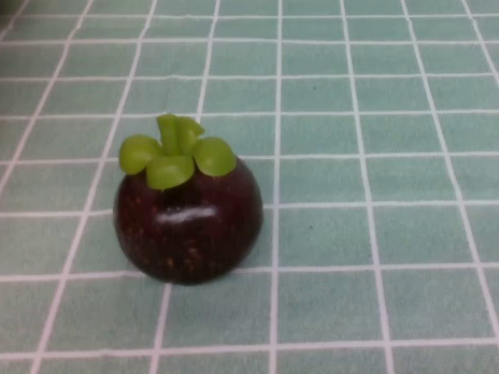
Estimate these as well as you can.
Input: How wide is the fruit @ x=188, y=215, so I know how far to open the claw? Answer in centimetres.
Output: About 6.4 cm across.
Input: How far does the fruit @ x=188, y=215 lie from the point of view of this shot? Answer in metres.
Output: 0.279 m, roughly.
